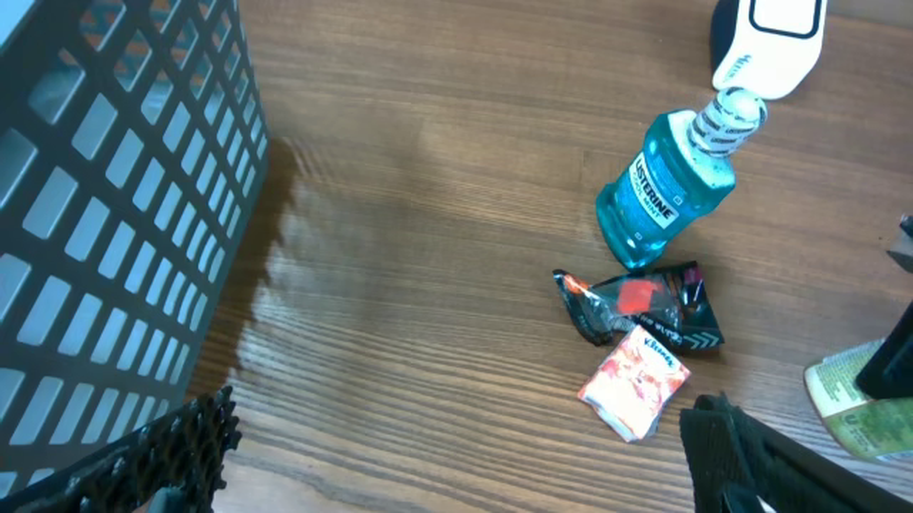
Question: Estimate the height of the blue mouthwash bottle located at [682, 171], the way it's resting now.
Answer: 0.176 meters

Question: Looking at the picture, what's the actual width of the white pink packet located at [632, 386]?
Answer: 0.073 meters

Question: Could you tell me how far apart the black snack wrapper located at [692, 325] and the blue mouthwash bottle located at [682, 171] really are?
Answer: 0.142 meters

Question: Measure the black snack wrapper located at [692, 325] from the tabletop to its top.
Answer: 0.029 meters

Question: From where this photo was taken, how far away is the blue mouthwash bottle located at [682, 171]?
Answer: 0.310 meters

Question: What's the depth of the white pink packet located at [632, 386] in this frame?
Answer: 0.344 meters

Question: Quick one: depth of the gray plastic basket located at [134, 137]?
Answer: 0.212 meters

